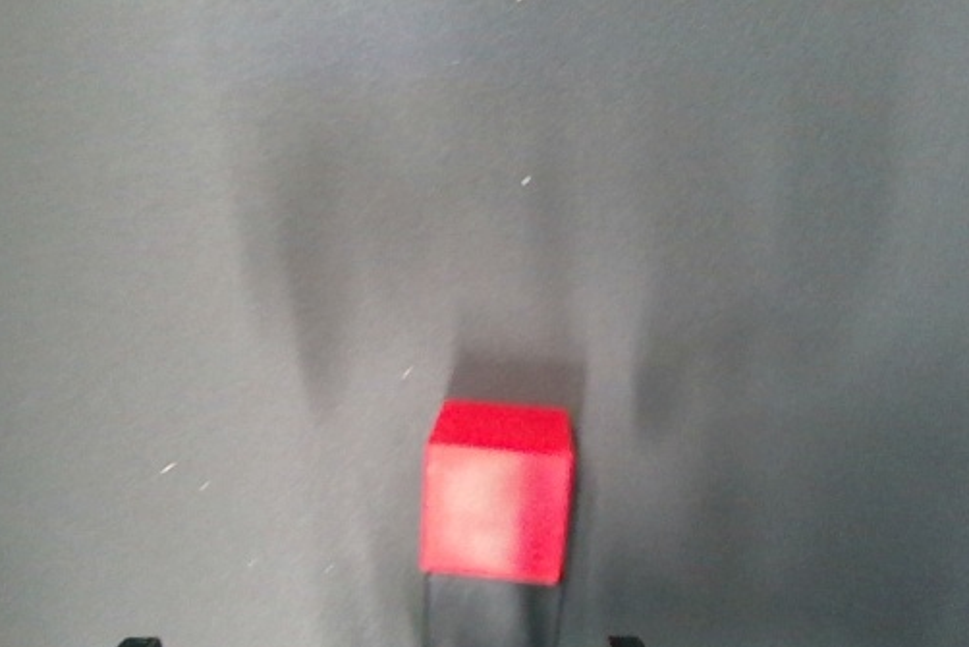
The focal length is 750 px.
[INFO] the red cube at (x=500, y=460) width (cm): 3.5
